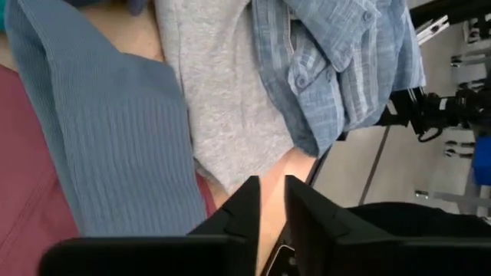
> Looking through the gripper camera, what's the vertical distance between the gripper's aim line and the ribbed teal cloth at <108, 103>?
A: down by 1 inch
B: up by 1 inch
B
> left/right distance from the fingertips to the ribbed teal cloth at <108, 103>
A: left by 4 inches
B: right by 4 inches
A
> Where is the maroon cloth at <36, 218> left-right relative to the gripper fingers, and how far?
A: left by 5 inches
B: right by 5 inches
A
> Measure the sideways offset of the pale blue cloth at <338, 48> from the jaws.
A: right by 3 inches
B: left by 3 inches
A
> Ignoring left-right and up-down, how far ahead of the fingers along the gripper's axis is the maroon cloth at <36, 218>, in inches? Roughly is fine.
1 inch
> How far must I push the gripper forward so the fingertips line up with the pale blue cloth at <338, 48>?
A: 7 inches
B: 4 inches
A
> How much approach distance remains between the fingertips and the ribbed teal cloth at <108, 103>?
A: 1 inch
B: 2 inches
B
